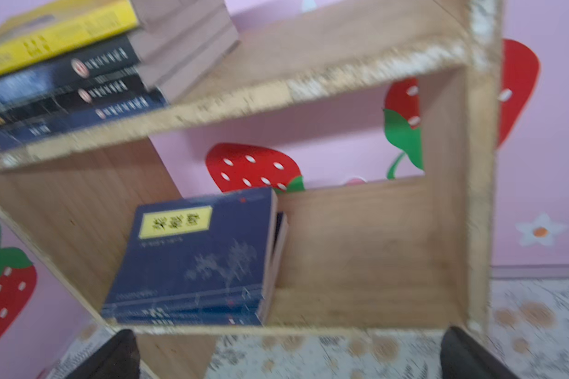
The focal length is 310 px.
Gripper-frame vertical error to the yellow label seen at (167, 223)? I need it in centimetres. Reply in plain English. In the gripper's own frame, the vertical correction needed to align with the yellow label seen at (167, 223) is 13.4 cm down.
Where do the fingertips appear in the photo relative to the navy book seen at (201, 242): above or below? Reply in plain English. The fingertips appear below the navy book seen at (201, 242) in the photo.
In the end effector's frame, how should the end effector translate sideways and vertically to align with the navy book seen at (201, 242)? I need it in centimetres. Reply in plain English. To line the gripper up with the navy book seen at (201, 242) in its own frame, it should move 10.3 cm left and 13.5 cm down.
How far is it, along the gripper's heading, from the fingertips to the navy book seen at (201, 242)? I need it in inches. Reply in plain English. To be level with the navy book seen at (201, 242), the gripper must still advance 8.6 in.
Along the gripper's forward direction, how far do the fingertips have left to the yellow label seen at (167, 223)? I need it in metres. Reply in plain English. The gripper's remaining advance to be level with the yellow label seen at (167, 223) is 0.253 m.
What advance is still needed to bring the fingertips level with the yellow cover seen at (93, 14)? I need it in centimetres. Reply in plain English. The approach depth from the fingertips to the yellow cover seen at (93, 14) is about 11.5 cm.
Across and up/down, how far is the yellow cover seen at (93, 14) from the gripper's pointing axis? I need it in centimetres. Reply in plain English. The sideways and vertical offset from the gripper's axis to the yellow cover seen at (93, 14) is 10.4 cm left and 8.5 cm up.
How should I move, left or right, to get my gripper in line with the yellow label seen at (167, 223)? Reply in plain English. In this image, the yellow label seen at (167, 223) sits on the gripper's left.
